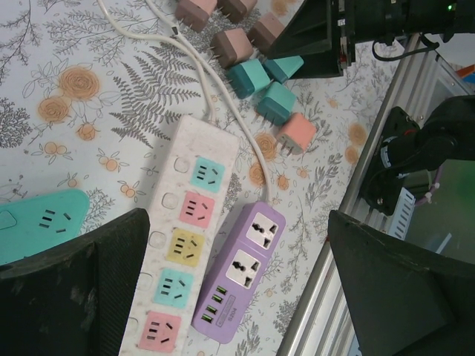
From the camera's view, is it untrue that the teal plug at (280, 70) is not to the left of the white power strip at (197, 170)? No
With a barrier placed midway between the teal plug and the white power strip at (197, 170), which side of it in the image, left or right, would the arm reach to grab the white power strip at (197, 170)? Left
